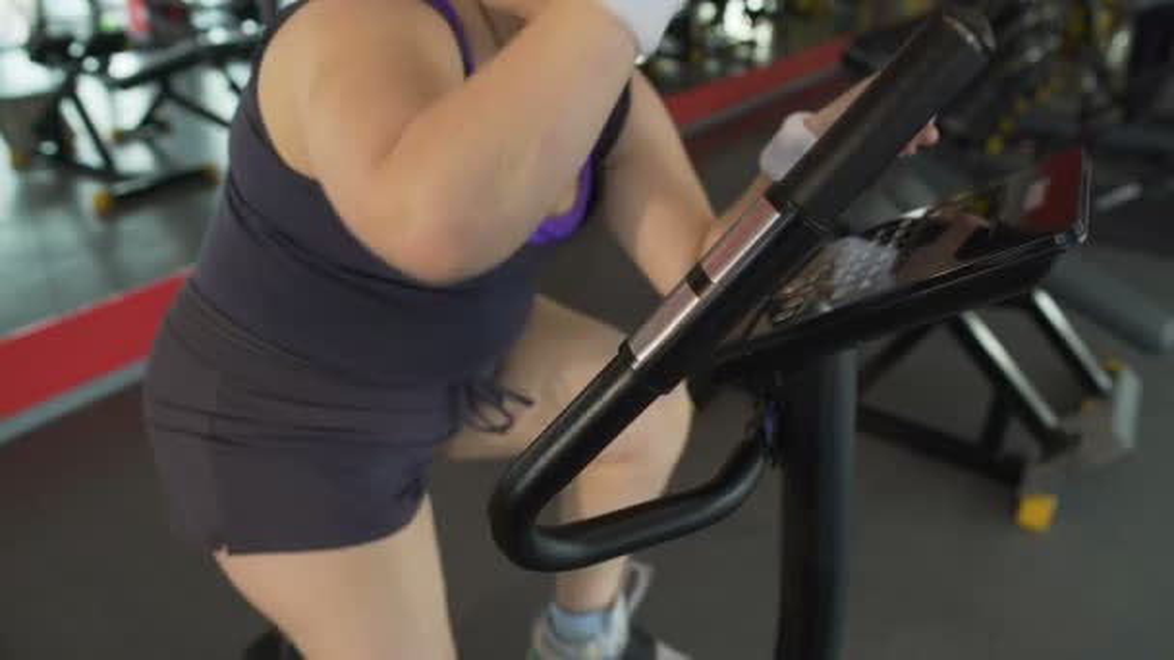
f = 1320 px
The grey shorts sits 1.4 meters from the camera.
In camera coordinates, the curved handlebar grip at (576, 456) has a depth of 1.1 meters.
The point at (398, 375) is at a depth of 1.5 meters.
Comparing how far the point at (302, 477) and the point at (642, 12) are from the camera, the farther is the point at (302, 477).
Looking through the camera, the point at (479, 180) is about 1.1 meters away.
